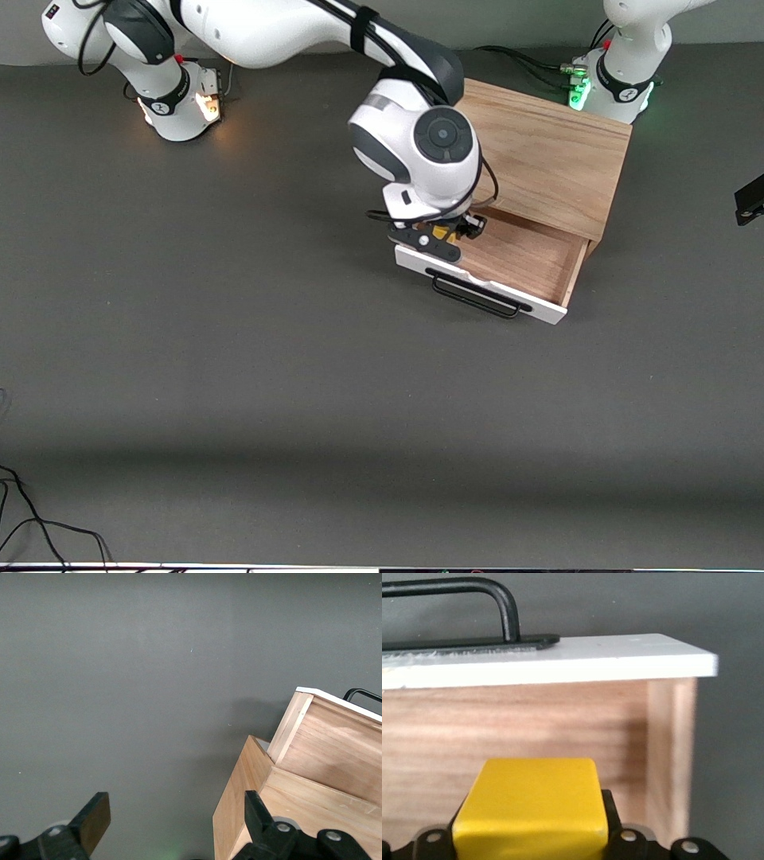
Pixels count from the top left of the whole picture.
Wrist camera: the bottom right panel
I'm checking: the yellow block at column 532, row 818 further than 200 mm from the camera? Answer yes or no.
No
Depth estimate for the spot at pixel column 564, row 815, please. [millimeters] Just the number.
110
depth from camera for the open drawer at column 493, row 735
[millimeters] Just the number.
219
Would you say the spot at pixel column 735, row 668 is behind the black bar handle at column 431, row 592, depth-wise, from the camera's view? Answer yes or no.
Yes
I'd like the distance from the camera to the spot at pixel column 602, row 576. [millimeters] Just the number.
292
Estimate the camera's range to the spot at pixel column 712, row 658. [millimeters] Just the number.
134
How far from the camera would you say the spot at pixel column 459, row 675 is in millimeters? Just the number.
133
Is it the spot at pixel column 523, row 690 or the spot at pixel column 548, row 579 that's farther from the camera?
spot at pixel column 548, row 579
